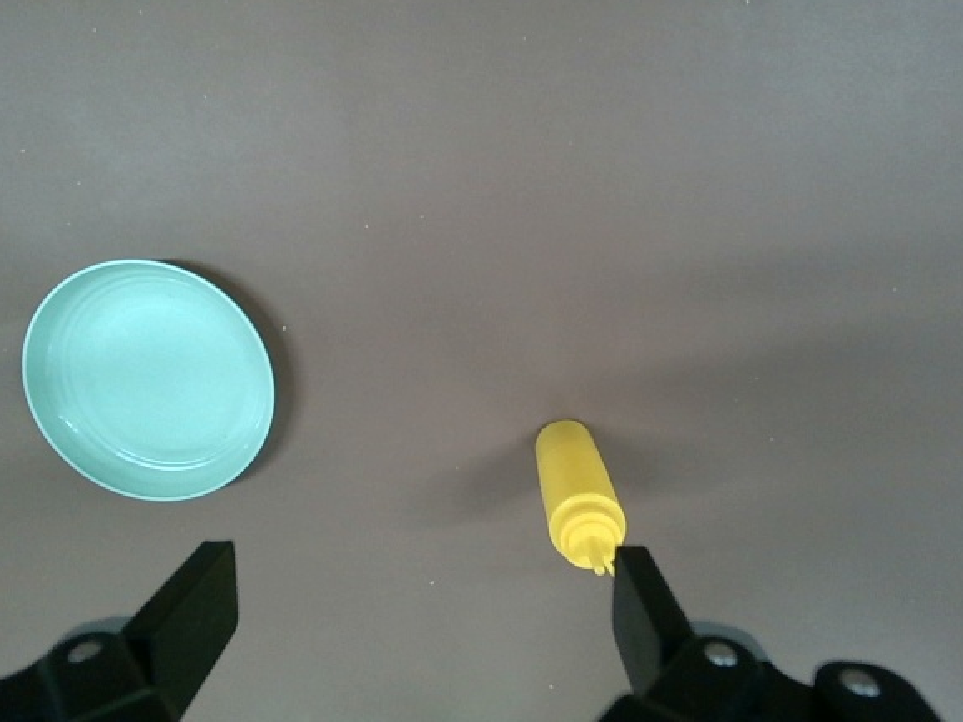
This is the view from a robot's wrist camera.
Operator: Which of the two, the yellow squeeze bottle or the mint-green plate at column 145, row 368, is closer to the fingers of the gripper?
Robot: yellow squeeze bottle
